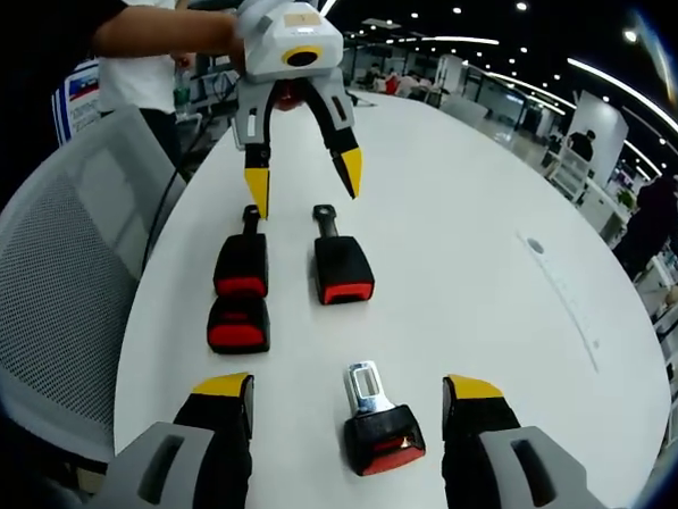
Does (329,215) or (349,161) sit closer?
(349,161)

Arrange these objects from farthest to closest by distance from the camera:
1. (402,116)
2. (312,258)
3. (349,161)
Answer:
(402,116), (312,258), (349,161)

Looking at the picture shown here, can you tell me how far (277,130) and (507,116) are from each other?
5.47 metres

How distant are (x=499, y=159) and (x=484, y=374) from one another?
79.5cm

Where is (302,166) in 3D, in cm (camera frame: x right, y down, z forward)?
(-6.7, -16.4, 42.6)

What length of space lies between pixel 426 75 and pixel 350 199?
5591 millimetres

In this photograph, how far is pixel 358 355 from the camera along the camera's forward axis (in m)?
0.19

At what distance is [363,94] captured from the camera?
1232 mm

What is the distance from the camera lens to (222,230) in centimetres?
28.8

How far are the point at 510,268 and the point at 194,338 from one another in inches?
15.92

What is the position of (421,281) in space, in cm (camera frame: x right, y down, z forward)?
(9.3, 3.0, 25.9)

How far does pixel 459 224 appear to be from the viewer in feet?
1.14

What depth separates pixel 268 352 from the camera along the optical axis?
0.614ft

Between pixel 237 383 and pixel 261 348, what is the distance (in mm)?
95

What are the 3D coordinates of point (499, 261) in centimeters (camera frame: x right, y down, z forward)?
(23.4, 0.9, 29.8)

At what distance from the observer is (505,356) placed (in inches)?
7.71

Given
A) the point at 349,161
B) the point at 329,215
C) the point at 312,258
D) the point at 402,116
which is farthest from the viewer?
the point at 402,116

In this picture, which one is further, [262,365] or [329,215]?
[329,215]

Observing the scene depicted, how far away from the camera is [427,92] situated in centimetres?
332.9

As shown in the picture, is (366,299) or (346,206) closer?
(366,299)

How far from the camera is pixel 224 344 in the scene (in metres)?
0.17

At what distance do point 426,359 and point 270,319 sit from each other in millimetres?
147

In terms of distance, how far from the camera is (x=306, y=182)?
1.261ft
